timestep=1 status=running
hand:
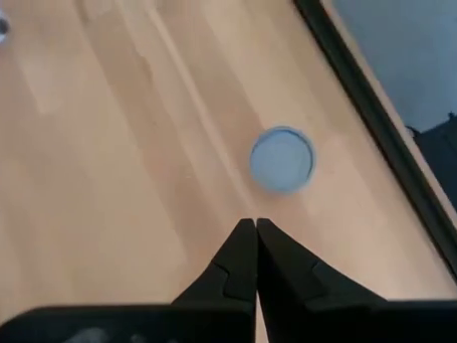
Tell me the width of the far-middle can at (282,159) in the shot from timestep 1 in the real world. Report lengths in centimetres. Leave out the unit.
6.1
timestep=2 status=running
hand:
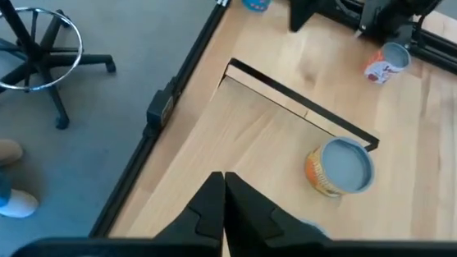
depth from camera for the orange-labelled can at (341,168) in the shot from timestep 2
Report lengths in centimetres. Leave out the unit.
29.4
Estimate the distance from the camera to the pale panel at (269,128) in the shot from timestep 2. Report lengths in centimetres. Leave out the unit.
33.1
